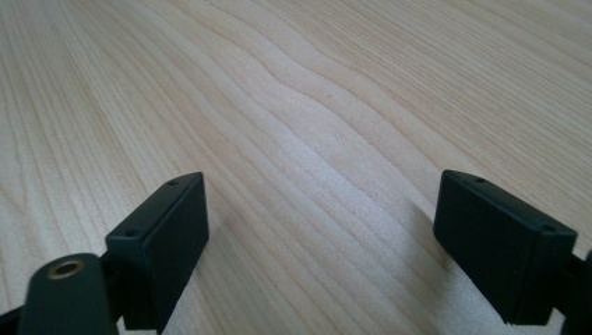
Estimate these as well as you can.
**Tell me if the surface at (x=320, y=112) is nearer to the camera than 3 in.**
no

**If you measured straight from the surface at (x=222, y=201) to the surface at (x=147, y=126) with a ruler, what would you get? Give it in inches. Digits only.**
1.9

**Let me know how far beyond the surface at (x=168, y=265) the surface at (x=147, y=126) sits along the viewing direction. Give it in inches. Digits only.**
2.5

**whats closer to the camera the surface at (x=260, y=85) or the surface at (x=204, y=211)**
surface at (x=204, y=211)

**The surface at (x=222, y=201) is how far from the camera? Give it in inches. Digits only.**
4.3

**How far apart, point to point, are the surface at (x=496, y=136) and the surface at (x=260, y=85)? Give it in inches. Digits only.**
4.0

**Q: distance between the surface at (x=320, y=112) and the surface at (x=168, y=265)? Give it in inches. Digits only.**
3.5

